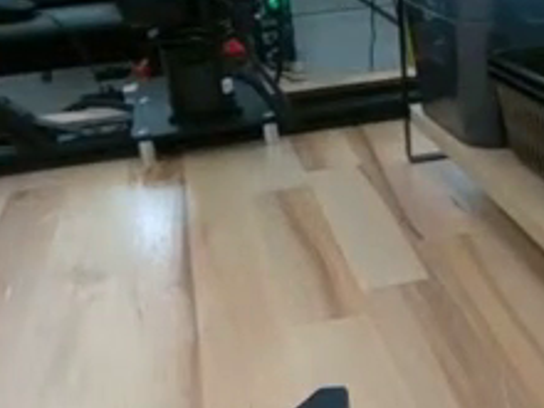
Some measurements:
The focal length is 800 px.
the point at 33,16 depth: 43.8 in
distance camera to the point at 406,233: 20.6 in
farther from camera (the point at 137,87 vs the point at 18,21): the point at 18,21
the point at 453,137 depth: 21.9 in
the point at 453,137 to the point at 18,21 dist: 28.7 in
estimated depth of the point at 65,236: 23.3 in
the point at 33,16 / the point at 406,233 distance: 29.5 in
